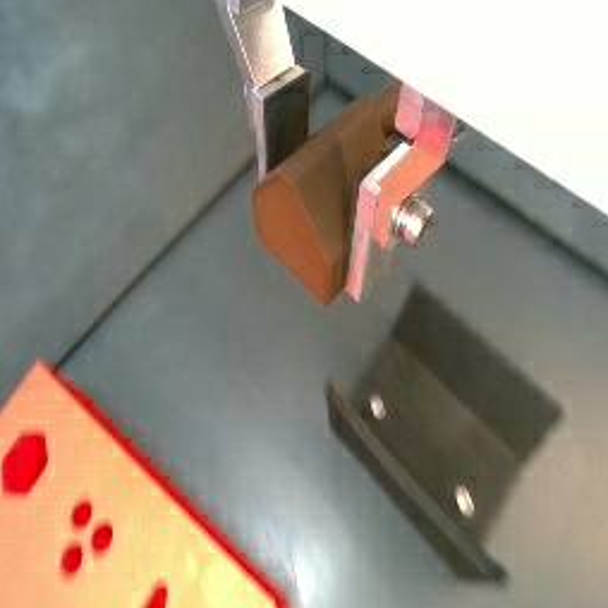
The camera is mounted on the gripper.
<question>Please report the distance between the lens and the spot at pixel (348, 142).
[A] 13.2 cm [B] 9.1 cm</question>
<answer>A</answer>
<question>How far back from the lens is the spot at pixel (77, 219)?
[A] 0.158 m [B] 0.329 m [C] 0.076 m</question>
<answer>B</answer>
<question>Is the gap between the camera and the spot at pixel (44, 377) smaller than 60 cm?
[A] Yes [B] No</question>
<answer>A</answer>
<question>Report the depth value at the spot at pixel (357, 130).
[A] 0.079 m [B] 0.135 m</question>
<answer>B</answer>
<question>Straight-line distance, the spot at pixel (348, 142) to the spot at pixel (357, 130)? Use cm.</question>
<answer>0.6 cm</answer>
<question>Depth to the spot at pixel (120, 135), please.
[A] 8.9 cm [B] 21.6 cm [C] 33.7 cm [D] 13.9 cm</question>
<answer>C</answer>
